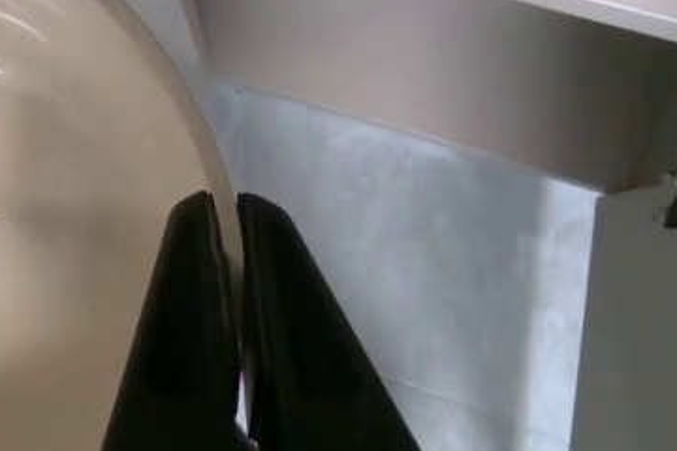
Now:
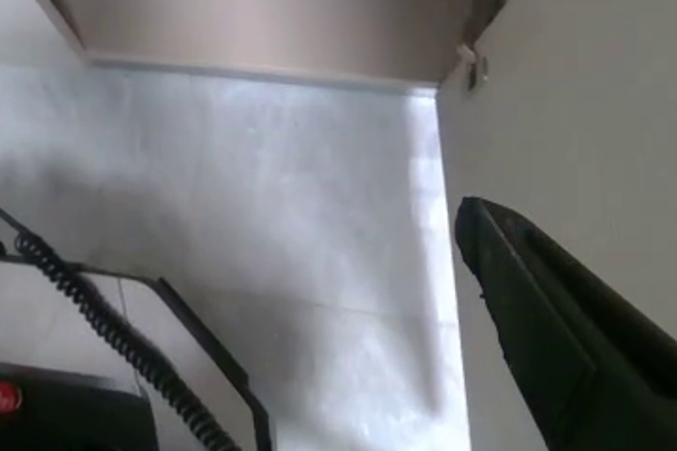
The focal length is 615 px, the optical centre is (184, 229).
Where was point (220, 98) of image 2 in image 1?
[338, 137]
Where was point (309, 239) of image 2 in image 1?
[406, 312]
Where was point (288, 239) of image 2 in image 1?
[383, 307]
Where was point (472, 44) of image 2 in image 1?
out of view
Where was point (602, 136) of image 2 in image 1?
out of view
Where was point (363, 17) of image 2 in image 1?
[535, 94]
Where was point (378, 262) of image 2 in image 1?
[477, 351]
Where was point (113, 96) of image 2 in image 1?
[219, 112]
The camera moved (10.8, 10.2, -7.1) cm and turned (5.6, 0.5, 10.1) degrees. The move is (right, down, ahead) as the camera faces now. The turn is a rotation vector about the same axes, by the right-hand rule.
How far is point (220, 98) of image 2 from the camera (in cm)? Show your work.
In image 1: (338, 137)
Lens distortion: small
Corrected for the turn = (338, 137) rotated by (-5.6, -0.5, -10.1) degrees = (318, 173)
Parallax in x = 318 − 220 = 98 px
Pixels from centre = 318 − 184 = 134 px
Depth = (focal length × move right − pixels from centre × move ahead) ÷ parallax = (615 × 10.8 − 134 × (-7.1)) ÷ 98 = (6642 − (-951.4)) ÷ 98 = 7593.4 ÷ 98 = 77.5 cm
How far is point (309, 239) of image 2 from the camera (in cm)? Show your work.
In image 1: (406, 312)
Lens distortion: small
Corrected for the turn = (406, 312) rotated by (-5.6, -0.5, -10.1) degrees = (420, 333)
Parallax in x = 420 − 309 = 111 px
Pixels from centre = 420 − 184 = 236 px
Depth = (focal length × move right − pixels from centre × move ahead) ÷ parallax = (615 × 10.8 − 236 × (-7.1)) ÷ 111 = (6642 − (-1675.6)) ÷ 111 = 8317.6 ÷ 111 = 74.9 cm
